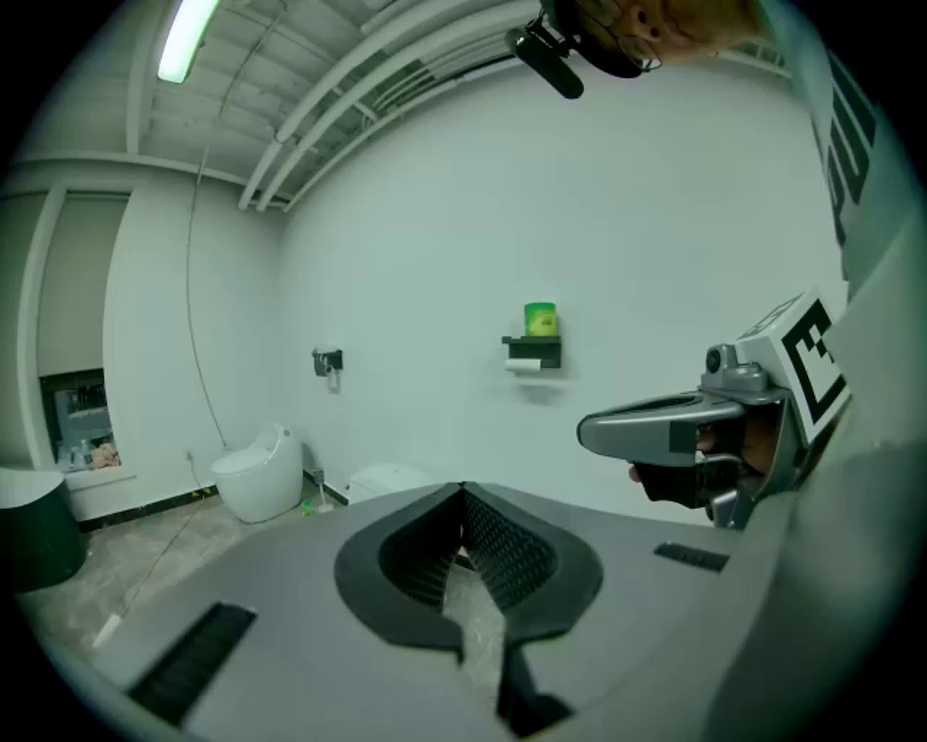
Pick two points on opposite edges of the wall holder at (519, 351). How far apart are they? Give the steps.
Physical span ≈ 16.6 cm
Edge pixels: (509, 352), (559, 352)
Apparent span = 559 - 509 = 50 px
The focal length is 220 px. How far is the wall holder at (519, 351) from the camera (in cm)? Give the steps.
Depth = focal length · physical span / apparent span = 220 · 16.6 / 50 = 73.0 cm
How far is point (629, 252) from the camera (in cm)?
51.5
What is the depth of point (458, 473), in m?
0.88
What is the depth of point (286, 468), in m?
1.22
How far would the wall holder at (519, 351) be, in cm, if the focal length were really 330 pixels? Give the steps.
Depth = focal length · physical span / apparent span = 330 · 16.6 / 50 = 109.6 cm
